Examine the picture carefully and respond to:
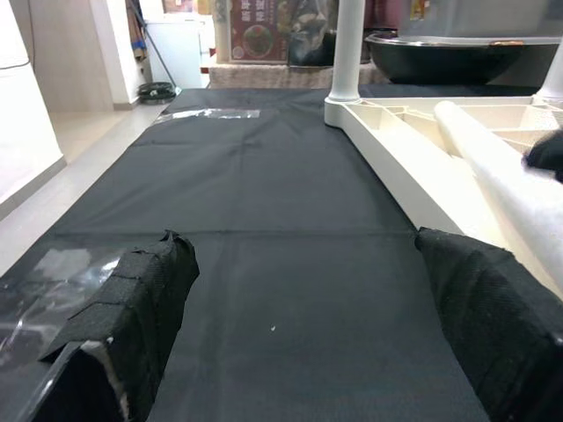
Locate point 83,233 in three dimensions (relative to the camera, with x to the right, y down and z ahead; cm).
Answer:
(-16.3, 1.6, 28.5)

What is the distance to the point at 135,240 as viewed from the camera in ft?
0.908

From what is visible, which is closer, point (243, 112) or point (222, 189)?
point (222, 189)

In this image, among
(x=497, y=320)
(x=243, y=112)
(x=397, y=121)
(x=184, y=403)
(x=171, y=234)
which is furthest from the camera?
(x=243, y=112)

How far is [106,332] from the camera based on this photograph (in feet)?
0.199

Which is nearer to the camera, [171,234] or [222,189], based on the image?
[171,234]

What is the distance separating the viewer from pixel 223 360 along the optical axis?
0.603ft

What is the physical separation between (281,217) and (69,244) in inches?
6.54

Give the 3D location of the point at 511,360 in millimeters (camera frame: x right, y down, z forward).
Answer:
(42, 27, 67)

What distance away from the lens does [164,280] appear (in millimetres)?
82

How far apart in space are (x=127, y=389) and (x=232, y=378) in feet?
0.390

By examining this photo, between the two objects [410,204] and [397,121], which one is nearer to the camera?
[410,204]

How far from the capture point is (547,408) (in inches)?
2.47

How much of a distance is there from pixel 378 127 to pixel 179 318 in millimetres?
450

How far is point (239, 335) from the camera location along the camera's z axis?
0.198 metres

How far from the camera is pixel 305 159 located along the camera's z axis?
0.415m

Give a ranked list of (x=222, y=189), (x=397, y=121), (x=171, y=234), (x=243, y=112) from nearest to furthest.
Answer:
(x=171, y=234) < (x=222, y=189) < (x=397, y=121) < (x=243, y=112)

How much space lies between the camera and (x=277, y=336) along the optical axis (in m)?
0.198

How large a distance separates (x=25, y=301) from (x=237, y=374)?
145 mm

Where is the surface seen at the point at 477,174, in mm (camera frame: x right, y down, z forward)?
(133, -27, 251)

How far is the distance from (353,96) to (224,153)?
215mm

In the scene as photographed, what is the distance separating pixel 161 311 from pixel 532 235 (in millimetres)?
178

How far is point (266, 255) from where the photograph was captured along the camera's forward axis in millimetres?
260
